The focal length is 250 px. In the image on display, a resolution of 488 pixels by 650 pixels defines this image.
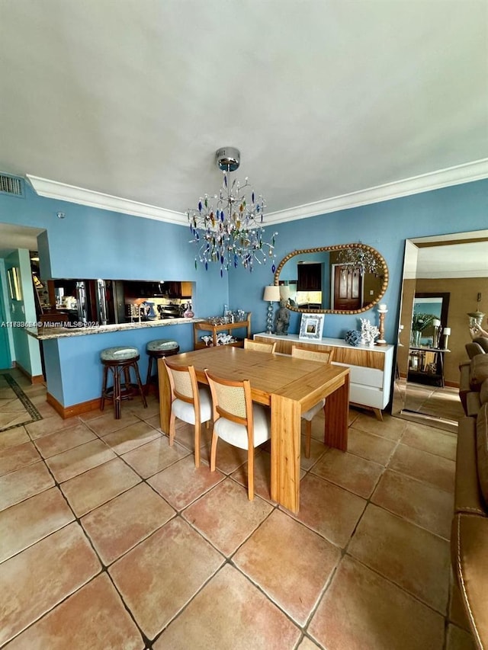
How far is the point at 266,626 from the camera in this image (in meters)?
1.09

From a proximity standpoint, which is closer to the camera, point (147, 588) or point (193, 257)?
point (147, 588)

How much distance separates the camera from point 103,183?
2619 mm

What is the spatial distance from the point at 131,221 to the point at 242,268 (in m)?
1.80

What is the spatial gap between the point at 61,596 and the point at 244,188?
334 centimetres

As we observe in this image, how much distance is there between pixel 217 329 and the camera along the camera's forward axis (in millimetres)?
3783

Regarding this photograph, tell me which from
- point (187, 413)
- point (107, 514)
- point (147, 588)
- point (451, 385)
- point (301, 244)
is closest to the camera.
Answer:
point (147, 588)

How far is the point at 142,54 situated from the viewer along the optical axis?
48.2 inches

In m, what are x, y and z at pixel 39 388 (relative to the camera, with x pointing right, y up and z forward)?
(-3.08, -0.95, 3.81)

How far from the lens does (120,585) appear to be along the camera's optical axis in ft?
4.07

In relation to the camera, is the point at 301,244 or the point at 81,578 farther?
the point at 301,244

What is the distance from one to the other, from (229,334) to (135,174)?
267 cm

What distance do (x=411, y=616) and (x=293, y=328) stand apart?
9.81ft

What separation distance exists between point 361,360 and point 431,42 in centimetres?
243

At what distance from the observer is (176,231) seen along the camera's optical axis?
3.74 metres

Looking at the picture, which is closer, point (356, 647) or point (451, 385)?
point (356, 647)

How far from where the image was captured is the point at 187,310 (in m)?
4.14

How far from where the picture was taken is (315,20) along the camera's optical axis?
1091 mm

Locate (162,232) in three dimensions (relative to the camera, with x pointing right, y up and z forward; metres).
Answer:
(-1.15, 1.32, 3.60)

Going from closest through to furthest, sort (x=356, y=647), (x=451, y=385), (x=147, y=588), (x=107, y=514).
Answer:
(x=356, y=647) → (x=147, y=588) → (x=107, y=514) → (x=451, y=385)

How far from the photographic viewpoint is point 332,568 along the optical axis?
4.32 ft

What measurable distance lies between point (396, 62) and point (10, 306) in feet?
19.9

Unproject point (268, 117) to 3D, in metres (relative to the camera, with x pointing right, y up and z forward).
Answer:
(0.16, 1.36, 1.66)
